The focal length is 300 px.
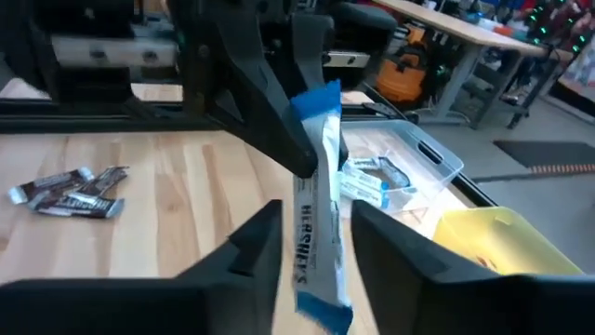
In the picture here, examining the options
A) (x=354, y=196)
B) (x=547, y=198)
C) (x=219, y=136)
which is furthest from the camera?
(x=547, y=198)

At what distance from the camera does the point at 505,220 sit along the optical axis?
0.401 meters

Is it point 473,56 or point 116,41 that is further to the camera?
point 473,56

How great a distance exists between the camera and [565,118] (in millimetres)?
3821

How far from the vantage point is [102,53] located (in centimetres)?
12.6

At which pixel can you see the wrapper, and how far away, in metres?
(311, 106), 0.119 metres

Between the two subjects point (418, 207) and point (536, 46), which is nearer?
point (418, 207)

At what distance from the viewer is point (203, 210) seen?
0.378 meters

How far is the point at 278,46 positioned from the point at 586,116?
526.7 centimetres

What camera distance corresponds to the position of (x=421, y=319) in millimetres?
63

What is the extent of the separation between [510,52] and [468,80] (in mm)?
399

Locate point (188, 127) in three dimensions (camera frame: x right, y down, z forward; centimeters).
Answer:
(-18.1, -6.5, 50.9)

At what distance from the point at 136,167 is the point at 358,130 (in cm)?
42.2

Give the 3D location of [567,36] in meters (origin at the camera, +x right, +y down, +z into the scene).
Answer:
(2.405, -1.140, 2.653)

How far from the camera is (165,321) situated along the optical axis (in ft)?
0.113

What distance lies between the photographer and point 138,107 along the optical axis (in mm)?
477

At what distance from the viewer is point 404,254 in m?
0.069

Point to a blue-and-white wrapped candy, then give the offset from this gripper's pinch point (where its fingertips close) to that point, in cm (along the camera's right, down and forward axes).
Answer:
[316, 223], offset (-0.3, 0.2, 0.0)

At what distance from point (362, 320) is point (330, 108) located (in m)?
0.264
